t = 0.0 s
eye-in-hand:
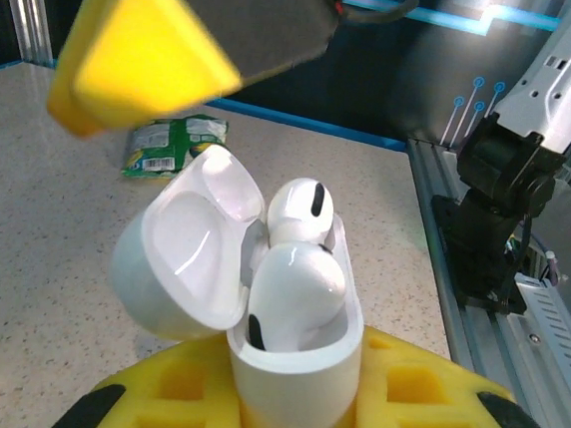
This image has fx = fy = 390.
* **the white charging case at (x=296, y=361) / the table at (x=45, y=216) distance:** 40cm
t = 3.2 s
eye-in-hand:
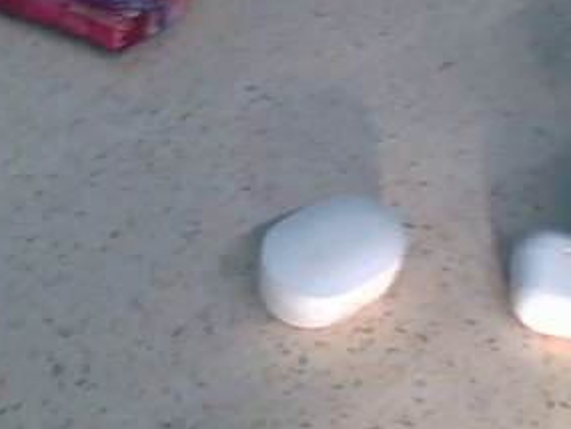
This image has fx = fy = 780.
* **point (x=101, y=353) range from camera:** 27cm
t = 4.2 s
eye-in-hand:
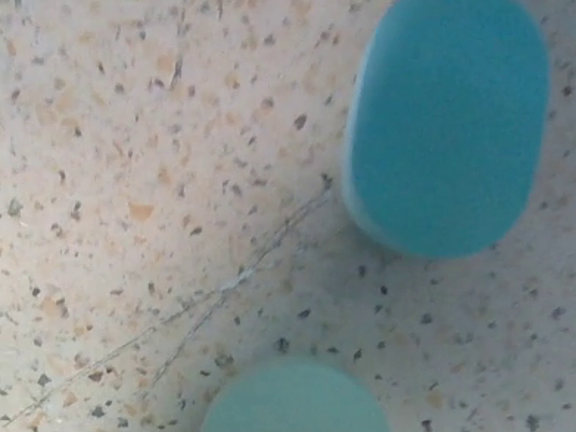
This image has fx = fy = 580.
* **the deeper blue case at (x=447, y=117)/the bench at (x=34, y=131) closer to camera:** The deeper blue case
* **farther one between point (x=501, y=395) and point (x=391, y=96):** Point (x=501, y=395)
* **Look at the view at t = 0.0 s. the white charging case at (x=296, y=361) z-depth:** 5cm
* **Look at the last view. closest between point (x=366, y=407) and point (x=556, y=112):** Point (x=366, y=407)
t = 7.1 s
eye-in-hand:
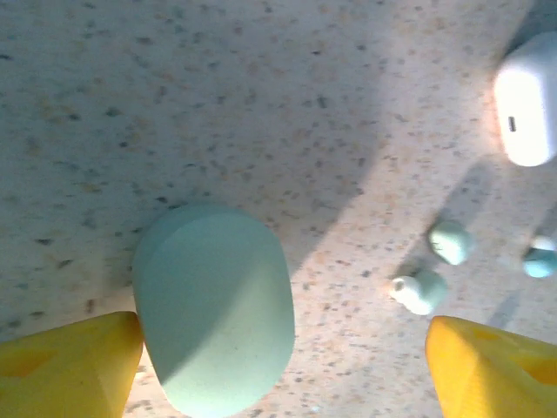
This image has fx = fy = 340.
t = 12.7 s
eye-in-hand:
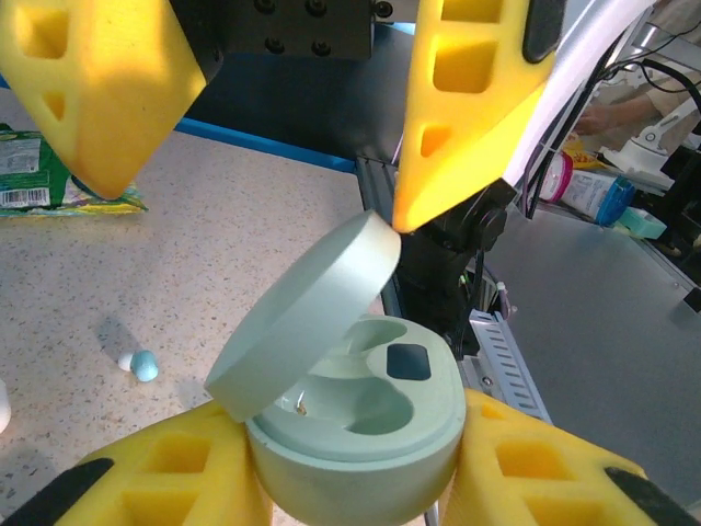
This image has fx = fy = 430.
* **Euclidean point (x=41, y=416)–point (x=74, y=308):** 9cm
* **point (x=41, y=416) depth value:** 24cm
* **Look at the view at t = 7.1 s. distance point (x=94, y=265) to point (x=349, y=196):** 9cm
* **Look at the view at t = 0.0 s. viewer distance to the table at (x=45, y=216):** 38cm
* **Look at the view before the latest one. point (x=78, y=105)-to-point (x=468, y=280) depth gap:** 10cm
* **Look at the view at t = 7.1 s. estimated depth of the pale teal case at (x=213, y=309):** 8cm
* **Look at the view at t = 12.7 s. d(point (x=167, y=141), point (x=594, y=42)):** 48cm
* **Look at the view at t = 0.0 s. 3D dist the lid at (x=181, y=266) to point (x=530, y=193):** 39cm
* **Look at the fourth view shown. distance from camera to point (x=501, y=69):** 16cm
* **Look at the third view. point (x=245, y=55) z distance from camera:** 14cm
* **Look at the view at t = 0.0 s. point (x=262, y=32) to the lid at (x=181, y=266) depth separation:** 5cm
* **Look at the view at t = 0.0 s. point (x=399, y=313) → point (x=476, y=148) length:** 18cm
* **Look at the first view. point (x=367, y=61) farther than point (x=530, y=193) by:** 31cm
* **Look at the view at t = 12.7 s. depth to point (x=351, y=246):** 6cm
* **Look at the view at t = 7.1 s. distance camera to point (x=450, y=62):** 15cm
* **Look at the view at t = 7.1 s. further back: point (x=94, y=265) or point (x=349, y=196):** Point (x=349, y=196)
